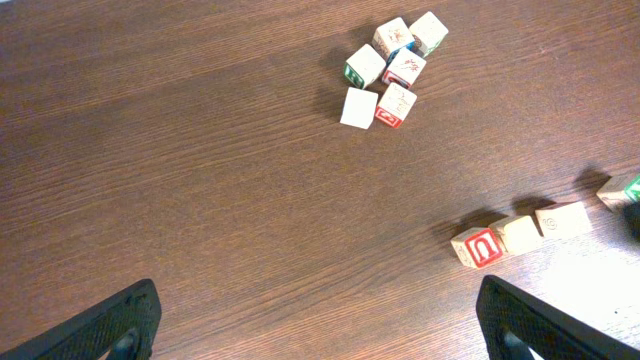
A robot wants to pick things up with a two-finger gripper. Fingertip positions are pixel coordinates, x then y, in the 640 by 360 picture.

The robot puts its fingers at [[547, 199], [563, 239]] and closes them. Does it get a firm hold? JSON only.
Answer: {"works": true}

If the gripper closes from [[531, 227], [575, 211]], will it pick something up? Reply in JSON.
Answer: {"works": true}

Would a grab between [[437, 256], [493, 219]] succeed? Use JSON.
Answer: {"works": false, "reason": "blocked"}

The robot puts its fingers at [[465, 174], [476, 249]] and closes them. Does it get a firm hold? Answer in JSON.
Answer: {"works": false, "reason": "finger_hits_object"}

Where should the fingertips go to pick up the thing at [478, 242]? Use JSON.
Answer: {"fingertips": [[461, 205], [473, 288]]}

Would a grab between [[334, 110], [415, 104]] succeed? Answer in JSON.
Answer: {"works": true}

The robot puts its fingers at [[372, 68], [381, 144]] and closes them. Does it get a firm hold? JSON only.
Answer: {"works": false, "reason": "blocked"}

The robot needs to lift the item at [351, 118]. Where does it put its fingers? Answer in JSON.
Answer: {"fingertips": [[334, 101], [410, 127]]}

